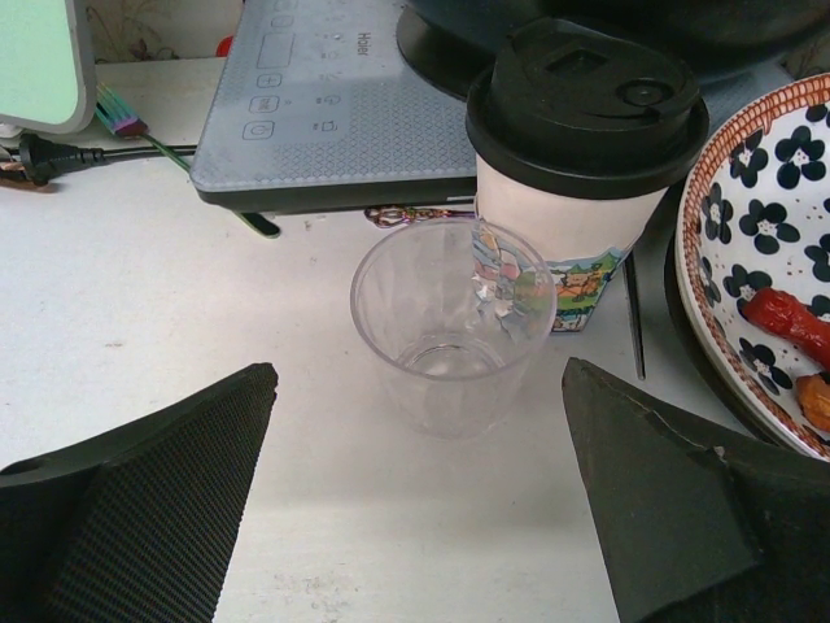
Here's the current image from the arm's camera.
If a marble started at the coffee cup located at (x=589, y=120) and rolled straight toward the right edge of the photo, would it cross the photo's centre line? No.
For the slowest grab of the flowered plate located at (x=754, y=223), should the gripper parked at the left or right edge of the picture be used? Left.
